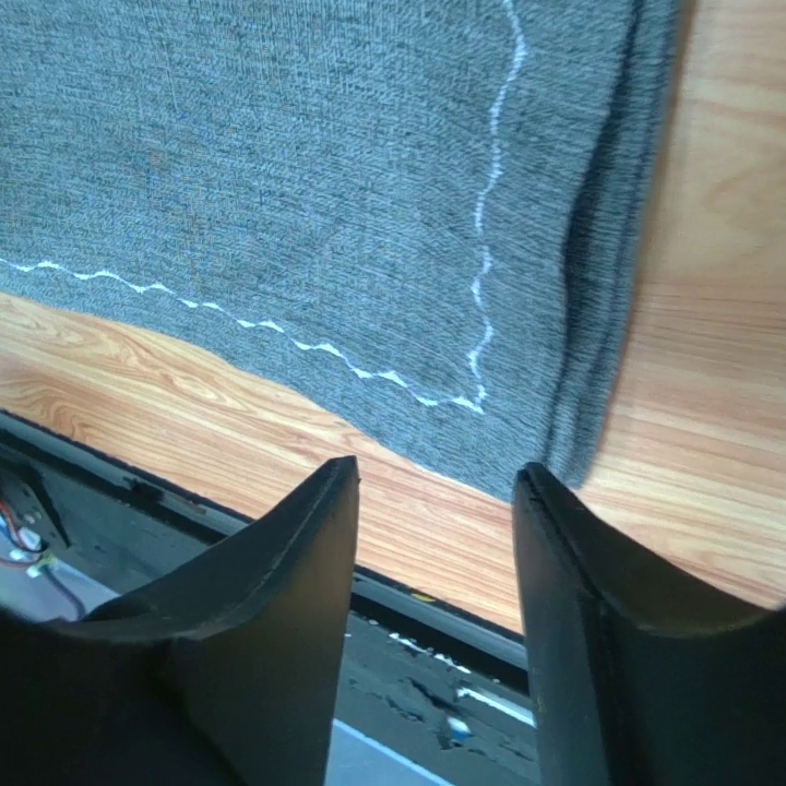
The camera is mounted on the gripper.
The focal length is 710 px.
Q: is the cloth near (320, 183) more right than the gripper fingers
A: no
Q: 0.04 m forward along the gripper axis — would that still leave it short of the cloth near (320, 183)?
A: yes
